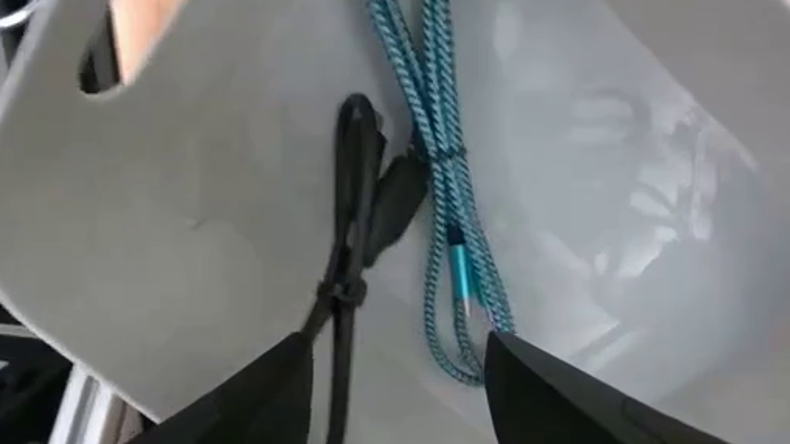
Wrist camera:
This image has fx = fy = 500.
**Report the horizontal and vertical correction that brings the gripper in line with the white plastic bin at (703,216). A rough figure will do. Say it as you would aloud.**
ten centimetres right, then two centimetres up

